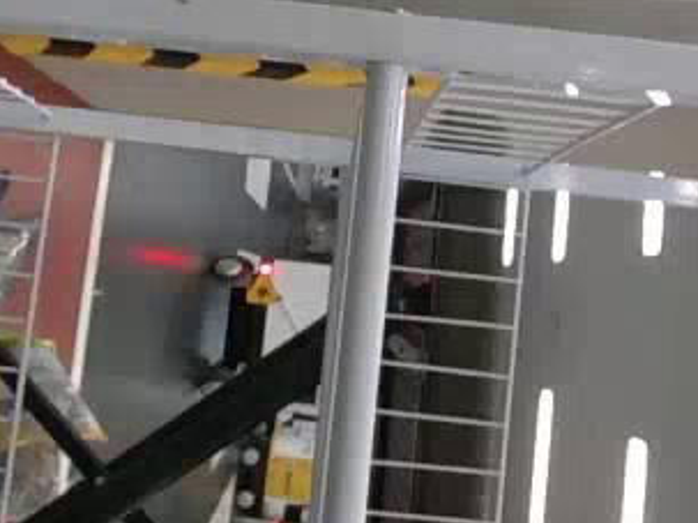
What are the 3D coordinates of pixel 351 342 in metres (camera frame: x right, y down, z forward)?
(0.000, 0.022, 0.262)

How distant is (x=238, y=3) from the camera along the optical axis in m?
0.259

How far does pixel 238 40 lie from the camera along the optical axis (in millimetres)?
259

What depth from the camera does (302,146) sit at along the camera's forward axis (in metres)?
0.517

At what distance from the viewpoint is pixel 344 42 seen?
260mm

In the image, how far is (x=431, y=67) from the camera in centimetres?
26.3

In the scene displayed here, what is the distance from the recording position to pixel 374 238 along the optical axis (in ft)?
0.859

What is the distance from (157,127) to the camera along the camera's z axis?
515 mm

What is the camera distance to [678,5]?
1.535m

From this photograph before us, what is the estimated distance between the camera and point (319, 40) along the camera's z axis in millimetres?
260
